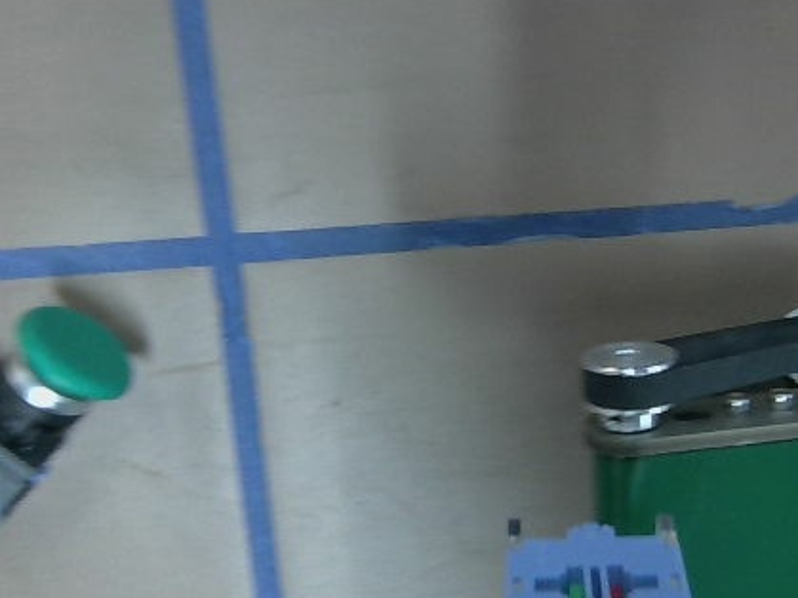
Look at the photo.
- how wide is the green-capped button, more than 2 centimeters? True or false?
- true
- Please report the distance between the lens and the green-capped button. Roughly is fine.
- roughly 28 centimeters
